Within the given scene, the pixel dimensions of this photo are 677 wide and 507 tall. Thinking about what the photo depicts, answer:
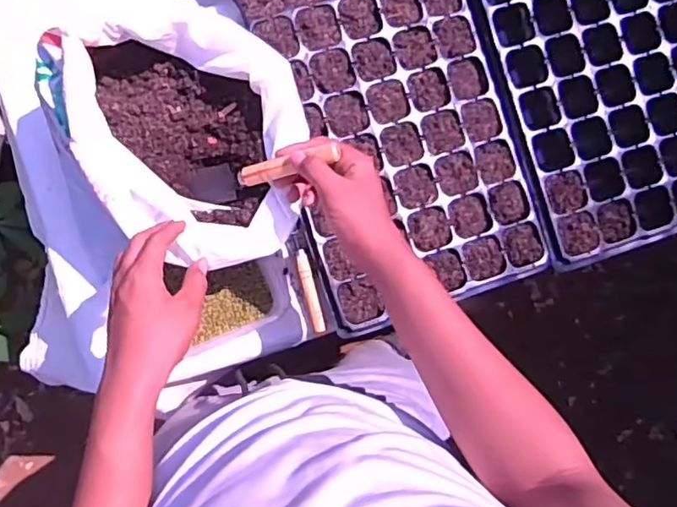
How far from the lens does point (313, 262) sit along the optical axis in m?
0.68

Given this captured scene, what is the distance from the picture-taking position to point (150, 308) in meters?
0.44

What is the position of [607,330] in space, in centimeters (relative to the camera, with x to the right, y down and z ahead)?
(69.5, 20.6, 161.7)

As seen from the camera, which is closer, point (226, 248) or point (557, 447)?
point (557, 447)

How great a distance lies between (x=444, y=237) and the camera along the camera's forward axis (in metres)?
0.70

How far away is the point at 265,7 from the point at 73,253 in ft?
1.17

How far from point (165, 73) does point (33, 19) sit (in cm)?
32.1

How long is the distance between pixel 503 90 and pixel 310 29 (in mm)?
239

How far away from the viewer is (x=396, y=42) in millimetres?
714

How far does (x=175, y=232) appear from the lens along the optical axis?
50.4 centimetres

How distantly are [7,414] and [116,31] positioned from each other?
1108mm

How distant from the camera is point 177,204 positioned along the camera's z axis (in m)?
0.55

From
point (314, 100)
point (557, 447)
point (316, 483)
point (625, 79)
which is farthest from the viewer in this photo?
point (625, 79)

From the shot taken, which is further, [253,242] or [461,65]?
[461,65]

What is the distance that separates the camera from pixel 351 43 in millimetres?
704

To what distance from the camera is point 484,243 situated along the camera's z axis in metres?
0.71

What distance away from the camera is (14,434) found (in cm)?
130.0

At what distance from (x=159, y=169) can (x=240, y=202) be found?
0.08m

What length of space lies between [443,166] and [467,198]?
0.05 metres

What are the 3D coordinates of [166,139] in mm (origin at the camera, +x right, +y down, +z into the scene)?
(-168, -109, 567)

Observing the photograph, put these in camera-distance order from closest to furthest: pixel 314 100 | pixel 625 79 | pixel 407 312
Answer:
pixel 407 312, pixel 314 100, pixel 625 79

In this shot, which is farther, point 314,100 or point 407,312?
point 314,100

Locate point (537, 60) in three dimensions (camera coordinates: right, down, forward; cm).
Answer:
(23.2, -22.8, 74.0)
